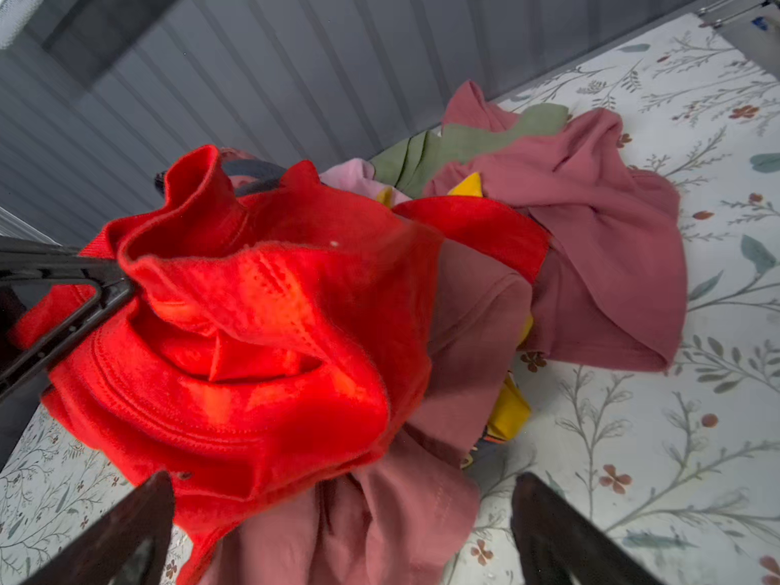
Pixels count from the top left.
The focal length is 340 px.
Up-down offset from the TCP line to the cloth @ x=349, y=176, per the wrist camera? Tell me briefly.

It's 0.9 in up.

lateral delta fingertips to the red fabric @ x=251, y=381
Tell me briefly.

1.5 in left or so.

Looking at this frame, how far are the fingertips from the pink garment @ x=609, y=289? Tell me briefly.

I'd put it at 8.9 in.

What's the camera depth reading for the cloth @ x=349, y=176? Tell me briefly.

I'd say 16.1 in.

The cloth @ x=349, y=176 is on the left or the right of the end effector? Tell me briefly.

From what I can see, right.

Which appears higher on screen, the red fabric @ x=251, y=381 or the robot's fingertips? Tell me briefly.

The red fabric @ x=251, y=381 is higher in the photo.

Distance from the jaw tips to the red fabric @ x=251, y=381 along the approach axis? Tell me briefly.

2.0 in along the approach axis.

